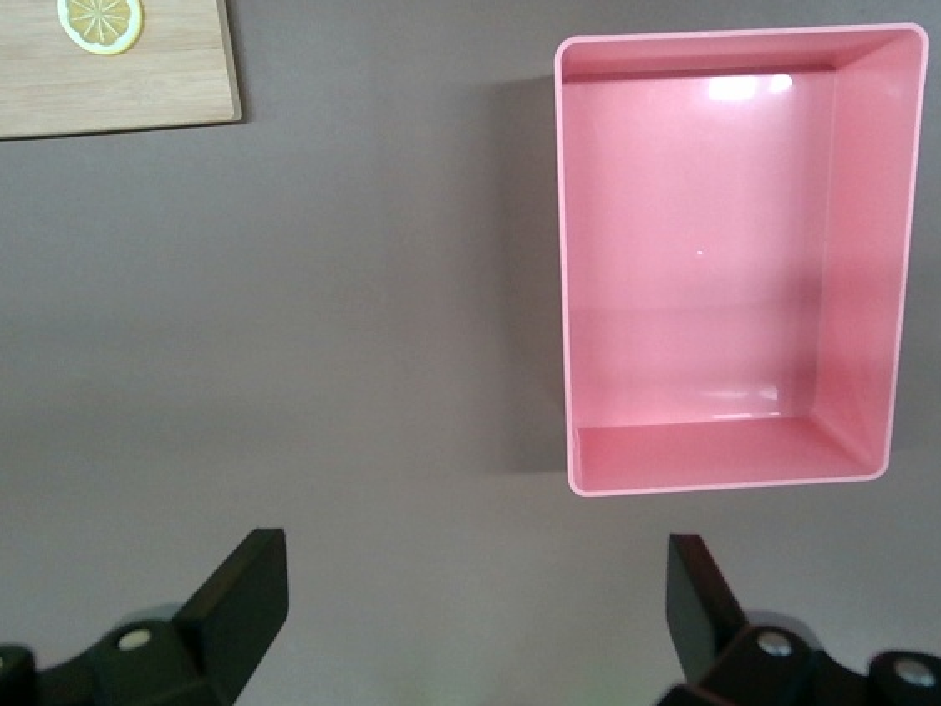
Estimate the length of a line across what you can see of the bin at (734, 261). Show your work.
Actual size ≈ 25.5 cm
Opposite edges: (561, 267), (909, 255)
Size in pixels = √((909 − 561)² + (267 − 255)²) = 348 px
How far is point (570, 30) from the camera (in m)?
0.497
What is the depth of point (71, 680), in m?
0.101
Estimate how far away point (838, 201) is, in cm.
52.1
